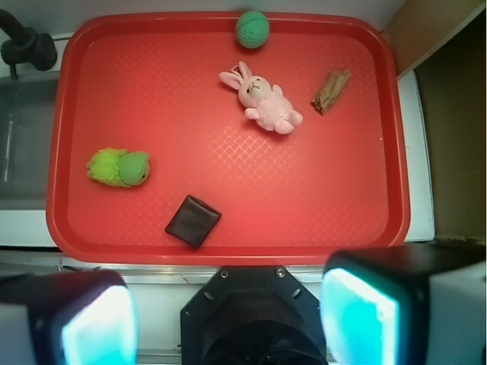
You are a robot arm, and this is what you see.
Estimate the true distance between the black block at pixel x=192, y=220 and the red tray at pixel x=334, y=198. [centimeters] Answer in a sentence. The red tray lies at a distance from the black block of about 16.8 cm.
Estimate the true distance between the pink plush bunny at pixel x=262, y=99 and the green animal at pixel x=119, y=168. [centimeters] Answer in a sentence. The green animal lies at a distance from the pink plush bunny of about 17.4 cm.
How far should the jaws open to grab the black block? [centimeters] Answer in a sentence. The breadth of the black block is about 4.1 cm.
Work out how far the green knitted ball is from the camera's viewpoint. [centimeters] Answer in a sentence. From the lens, the green knitted ball is about 28.6 cm away.
